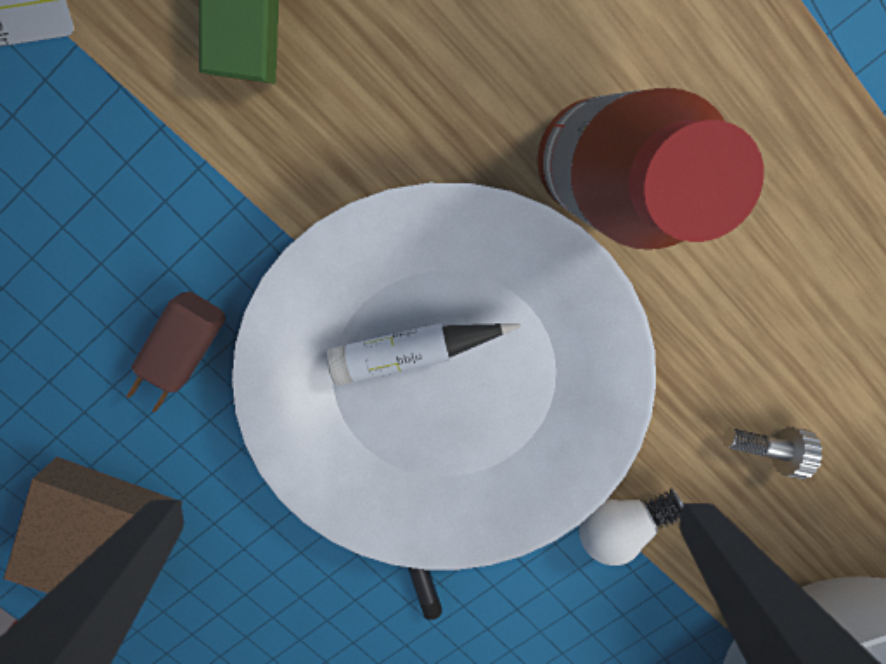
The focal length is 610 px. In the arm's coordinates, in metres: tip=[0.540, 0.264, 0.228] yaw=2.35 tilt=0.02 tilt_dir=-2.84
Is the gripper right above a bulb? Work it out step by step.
Bulb: at (627, 526)
Going straight down, the gripper lands at: (432, 285)
Offset right in the picture ≈ 0.093 m
Offset up in the picture ≈ -0.110 m
Picture right, in the arm's axes = (cos(yaw), sin(yaw)) = (cos(2.35), sin(2.35)) = (-0.703, 0.711)
Picture up, in the arm's axes = (-sin(yaw), cos(yaw)) = (-0.711, -0.703)
Move = offset right × picture right + offset up × picture up = 0.093 × (-0.703, 0.711) + (-0.110) × (-0.711, -0.703) = (0.013, 0.143) m
Goal = tip + move = (0.540, 0.264) + (0.013, 0.143) = (0.553, 0.407) m
Length of the move = √(0.013² + 0.143²) = 0.144 m
Lined up (within 0.02 m)? 0.144 ≥ 0.02, so no
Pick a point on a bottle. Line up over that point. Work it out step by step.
Bottle: at (651, 166)
Going straight down, the gripper lands at: (432, 285)
Offset right in the picture ≈ 0.054 m
Offset up in the picture ≈ 0.059 m
Picture right, in the arm's axes = (cos(yaw), sin(yaw)) = (cos(2.35), sin(2.35)) = (-0.703, 0.711)
Picture up, in the arm's axes = (-sin(yaw), cos(yaw)) = (-0.711, -0.703)
Move = offset right × picture right + offset up × picture up = 0.054 × (-0.703, 0.711) + 0.059 × (-0.711, -0.703) = (-0.080, -0.003) m
Goal = tip + move = (0.540, 0.264) + (-0.080, -0.003) = (0.460, 0.261) m
Length of the move = √((-0.080)² + (-0.003)²) = 0.080 m
Lined up to begin with (within 0.02 m)? 0.080 ≥ 0.02, so no
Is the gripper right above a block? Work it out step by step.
Block: at (239, 38)
Going straight down, the gripper lands at: (432, 285)
Offset right in the picture ≈ -0.072 m
Offset up in the picture ≈ 0.096 m
Picture right, in the arm's axes = (cos(yaw), sin(yaw)) = (cos(2.35), sin(2.35)) = (-0.703, 0.711)
Picture up, in the arm's axes = (-sin(yaw), cos(yaw)) = (-0.711, -0.703)
Move = offset right × picture right + offset up × picture up = -0.072 × (-0.703, 0.711) + 0.096 × (-0.711, -0.703) = (-0.018, -0.119) m
Goal = tip + move = (0.540, 0.264) + (-0.018, -0.119) = (0.522, 0.145) m
Length of the move = √((-0.018)² + (-0.119)²) = 0.120 m
Lined up (within 0.02 m)? 0.120 ≥ 0.02, so no
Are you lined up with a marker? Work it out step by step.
Marker: at (407, 350)
Going straight down, the gripper lands at: (432, 285)
Offset right in the picture ≈ -0.010 m
Offset up in the picture ≈ -0.023 m
Picture right, in the arm's axes = (cos(yaw), sin(yaw)) = (cos(2.35), sin(2.35)) = (-0.703, 0.711)
Picture up, in the arm's axes = (-sin(yaw), cos(yaw)) = (-0.711, -0.703)
Move = offset right × picture right + offset up × picture up = -0.010 × (-0.703, 0.711) + (-0.023) × (-0.711, -0.703) = (0.023, 0.009) m
Goal = tip + move = (0.540, 0.264) + (0.023, 0.009) = (0.563, 0.273) m
Length of the move = √(0.023² + 0.009²) = 0.025 m
Lined up (within 0.02 m)? 0.025 ≥ 0.02, so no
